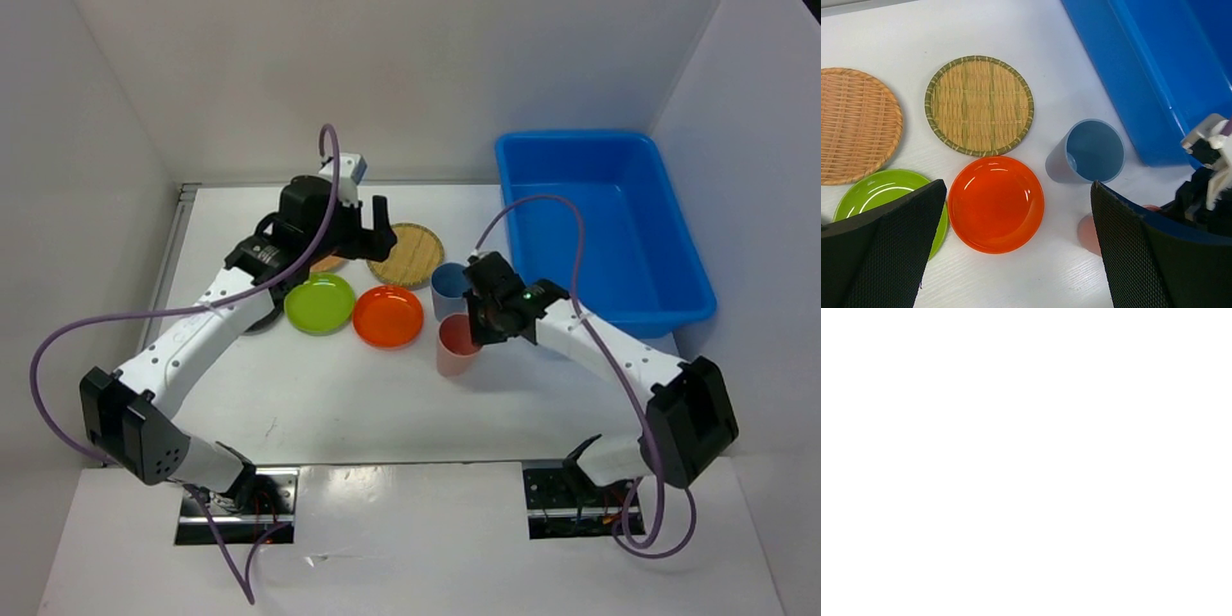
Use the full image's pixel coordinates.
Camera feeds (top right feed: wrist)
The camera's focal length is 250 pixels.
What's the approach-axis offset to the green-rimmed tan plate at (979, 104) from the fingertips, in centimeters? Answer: 25.7 cm.
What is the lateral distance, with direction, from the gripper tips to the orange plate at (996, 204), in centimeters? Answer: 4.3 cm to the left.
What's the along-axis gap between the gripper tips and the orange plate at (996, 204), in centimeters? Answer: 11.3 cm.
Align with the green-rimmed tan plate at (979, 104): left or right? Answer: Left.
